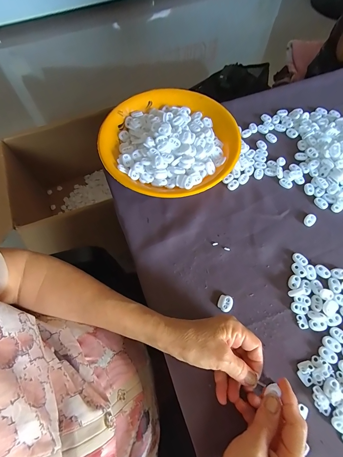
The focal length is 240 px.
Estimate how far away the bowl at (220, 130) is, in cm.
43.2
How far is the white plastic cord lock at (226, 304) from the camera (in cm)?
33.8
